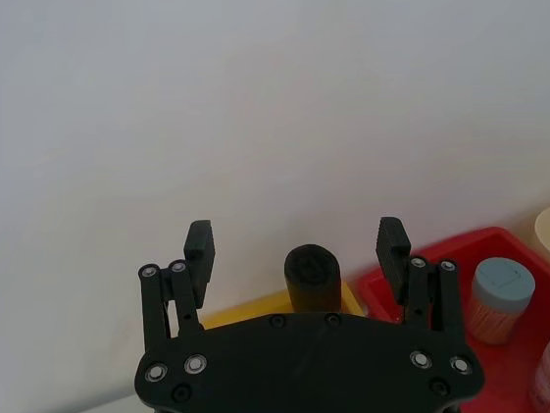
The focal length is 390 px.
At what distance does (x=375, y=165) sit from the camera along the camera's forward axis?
0.33 meters

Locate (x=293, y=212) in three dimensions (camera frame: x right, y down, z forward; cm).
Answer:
(1.6, 0.5, 32.7)

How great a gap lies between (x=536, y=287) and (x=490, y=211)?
0.09m

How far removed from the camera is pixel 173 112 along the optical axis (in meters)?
0.25

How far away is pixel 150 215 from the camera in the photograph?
29.1cm

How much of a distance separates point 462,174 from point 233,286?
0.25m

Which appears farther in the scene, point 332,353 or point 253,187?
point 253,187

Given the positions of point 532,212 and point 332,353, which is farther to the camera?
point 532,212

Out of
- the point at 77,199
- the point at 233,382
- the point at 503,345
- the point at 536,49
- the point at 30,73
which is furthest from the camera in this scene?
the point at 503,345

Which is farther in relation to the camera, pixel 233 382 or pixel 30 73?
pixel 30 73

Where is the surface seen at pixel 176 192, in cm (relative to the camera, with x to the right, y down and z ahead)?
(-7.2, -1.0, 28.7)

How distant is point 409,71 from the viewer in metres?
0.29

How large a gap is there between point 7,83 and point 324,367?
0.24 meters

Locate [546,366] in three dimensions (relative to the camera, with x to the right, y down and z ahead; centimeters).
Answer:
(22.3, 13.1, 31.2)

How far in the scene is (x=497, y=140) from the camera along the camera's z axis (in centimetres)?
36.3

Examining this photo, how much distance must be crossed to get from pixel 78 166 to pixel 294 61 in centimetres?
16.0

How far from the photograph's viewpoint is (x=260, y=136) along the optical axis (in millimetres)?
279

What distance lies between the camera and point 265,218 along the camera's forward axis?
326 millimetres

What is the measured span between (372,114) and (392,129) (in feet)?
0.09

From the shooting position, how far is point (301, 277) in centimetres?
29.5

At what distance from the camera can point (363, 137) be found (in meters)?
0.31

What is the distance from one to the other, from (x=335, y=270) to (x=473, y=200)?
19.8 centimetres

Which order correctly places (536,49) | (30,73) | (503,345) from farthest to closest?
1. (503,345)
2. (536,49)
3. (30,73)
